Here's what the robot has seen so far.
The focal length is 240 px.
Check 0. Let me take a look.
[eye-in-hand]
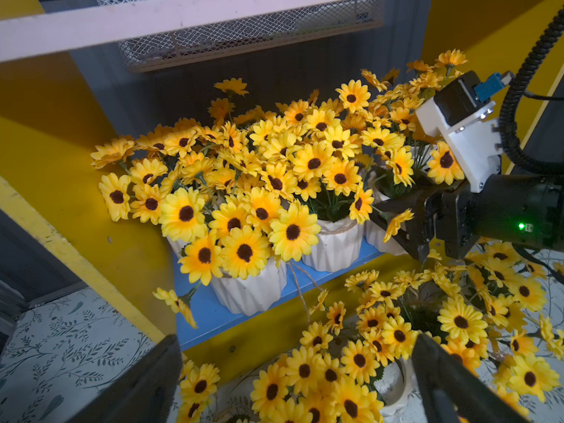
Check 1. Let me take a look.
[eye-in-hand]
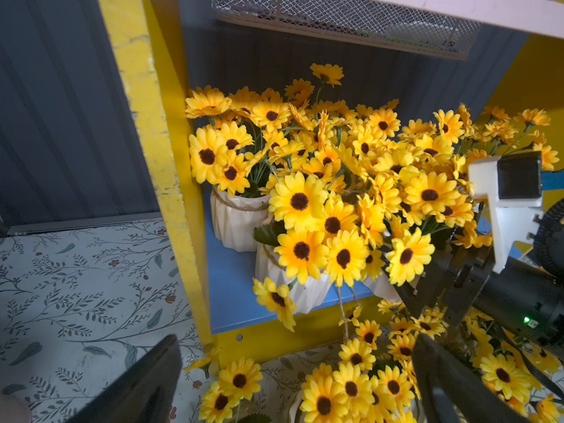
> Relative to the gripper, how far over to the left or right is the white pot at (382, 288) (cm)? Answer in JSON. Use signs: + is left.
{"left_cm": -10.3}
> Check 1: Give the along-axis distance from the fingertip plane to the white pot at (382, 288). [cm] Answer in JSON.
{"answer_cm": 14.9}
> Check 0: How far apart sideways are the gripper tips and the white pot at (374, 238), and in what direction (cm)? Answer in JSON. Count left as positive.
{"left_cm": -10.3}
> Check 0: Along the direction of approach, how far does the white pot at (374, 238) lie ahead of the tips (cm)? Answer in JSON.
{"answer_cm": 19.8}
